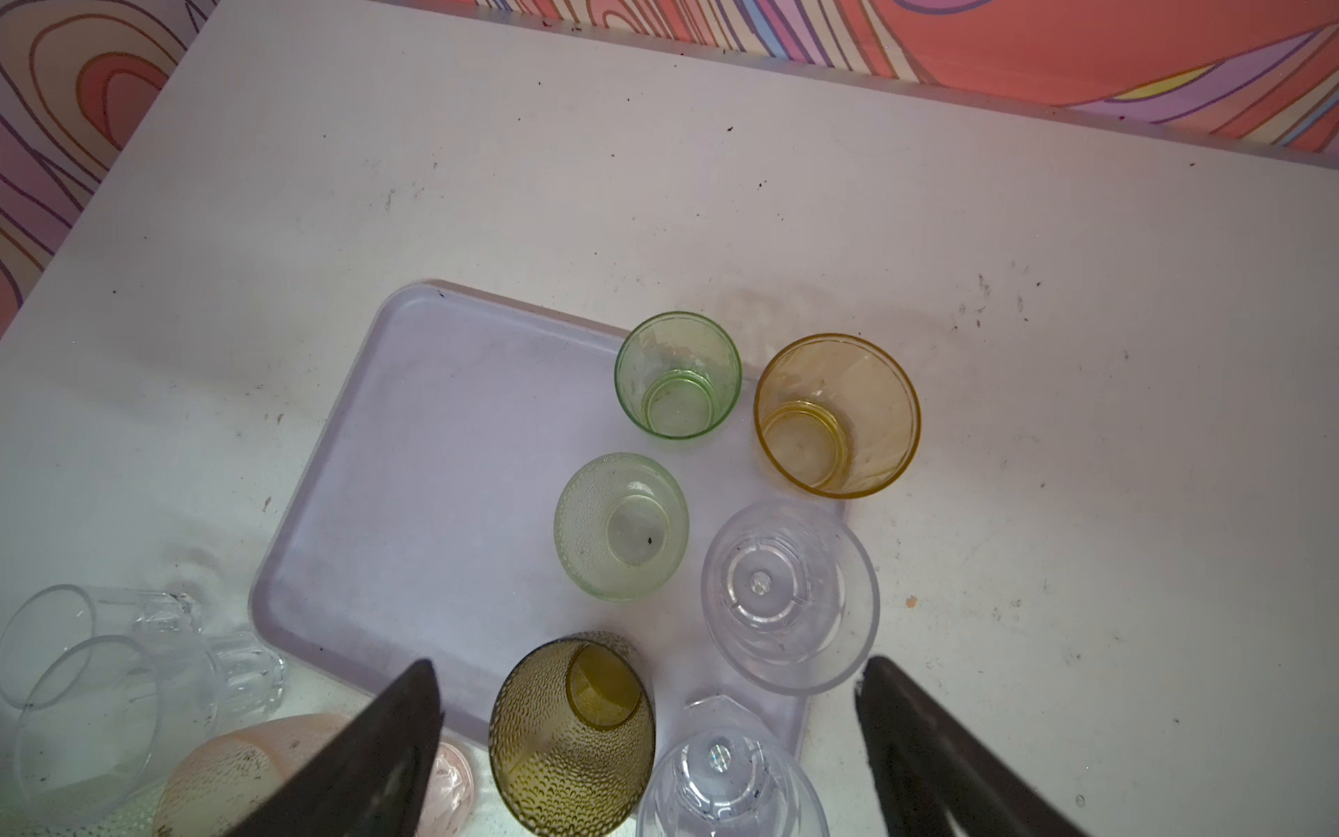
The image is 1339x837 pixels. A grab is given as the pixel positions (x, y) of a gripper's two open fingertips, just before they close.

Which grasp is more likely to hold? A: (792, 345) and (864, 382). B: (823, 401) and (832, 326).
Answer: B

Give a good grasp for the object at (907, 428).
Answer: [[725, 484], [794, 432]]

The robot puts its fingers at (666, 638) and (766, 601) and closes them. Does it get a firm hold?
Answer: Yes

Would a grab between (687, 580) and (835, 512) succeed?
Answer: No

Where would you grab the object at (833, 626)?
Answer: [[754, 700], [768, 632]]

